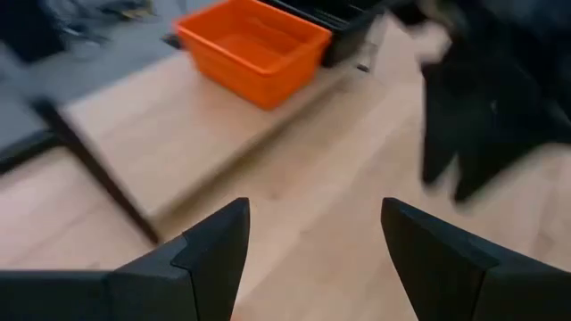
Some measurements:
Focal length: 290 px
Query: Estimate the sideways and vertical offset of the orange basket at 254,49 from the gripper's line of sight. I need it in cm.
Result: left: 5.8 cm / up: 6.8 cm
